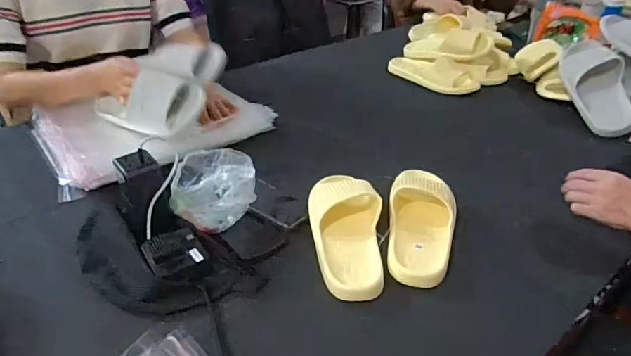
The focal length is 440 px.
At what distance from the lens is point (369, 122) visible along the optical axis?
112.6 cm

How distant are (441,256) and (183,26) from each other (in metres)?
0.996

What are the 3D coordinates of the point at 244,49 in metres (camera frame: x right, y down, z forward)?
(-0.272, -0.495, 1.693)

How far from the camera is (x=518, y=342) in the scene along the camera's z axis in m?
0.545

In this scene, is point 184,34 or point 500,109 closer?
point 500,109

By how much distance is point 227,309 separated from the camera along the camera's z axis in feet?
1.871

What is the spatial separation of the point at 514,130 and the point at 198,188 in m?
0.740

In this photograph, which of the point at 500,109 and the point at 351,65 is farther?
the point at 351,65

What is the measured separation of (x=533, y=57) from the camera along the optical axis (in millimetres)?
1191

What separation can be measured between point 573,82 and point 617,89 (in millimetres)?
94

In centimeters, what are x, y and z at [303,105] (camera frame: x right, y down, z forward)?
(-3.2, -19.1, 115.6)

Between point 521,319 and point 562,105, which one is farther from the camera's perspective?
point 562,105

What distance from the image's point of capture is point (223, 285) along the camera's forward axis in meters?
0.590

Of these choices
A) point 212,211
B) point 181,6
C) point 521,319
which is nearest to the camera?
point 521,319

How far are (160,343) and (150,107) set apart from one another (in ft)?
1.640

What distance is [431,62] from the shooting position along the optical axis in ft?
3.946

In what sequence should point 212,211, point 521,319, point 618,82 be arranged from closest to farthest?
point 521,319 → point 212,211 → point 618,82

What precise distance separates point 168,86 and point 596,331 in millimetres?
1093

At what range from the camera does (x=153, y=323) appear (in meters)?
0.525

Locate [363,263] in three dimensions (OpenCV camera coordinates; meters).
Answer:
(0.067, 0.120, 0.616)

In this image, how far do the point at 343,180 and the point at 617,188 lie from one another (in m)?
0.407

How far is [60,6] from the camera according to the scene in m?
1.074

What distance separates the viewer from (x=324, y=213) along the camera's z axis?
2.229 feet
